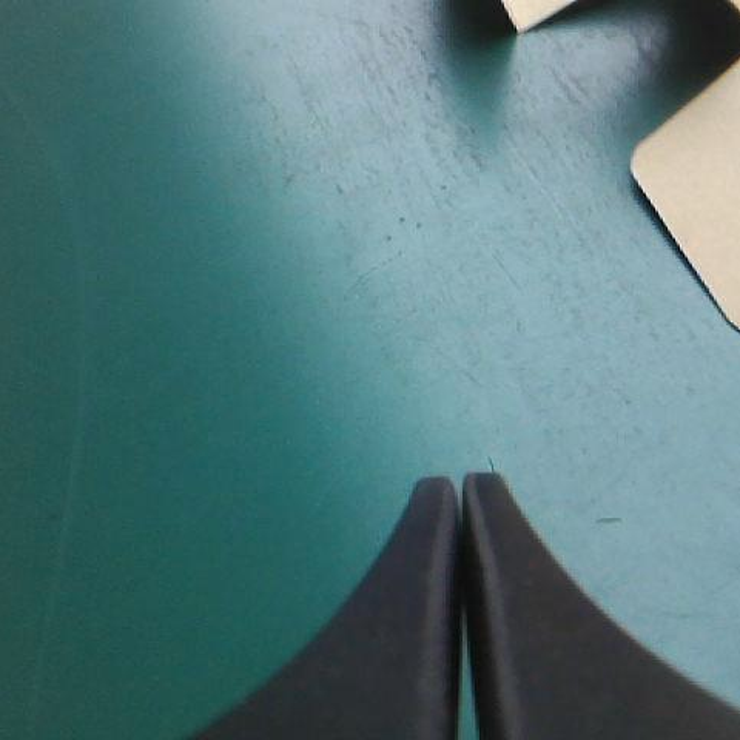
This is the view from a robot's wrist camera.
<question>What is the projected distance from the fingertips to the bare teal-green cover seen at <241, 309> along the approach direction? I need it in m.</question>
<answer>Close to 0.263 m.</answer>
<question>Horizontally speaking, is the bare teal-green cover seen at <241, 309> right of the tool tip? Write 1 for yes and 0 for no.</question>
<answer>0</answer>
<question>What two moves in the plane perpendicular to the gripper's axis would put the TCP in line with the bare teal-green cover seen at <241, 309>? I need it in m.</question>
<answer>Shift 0.104 m to the left and 0.053 m down.</answer>
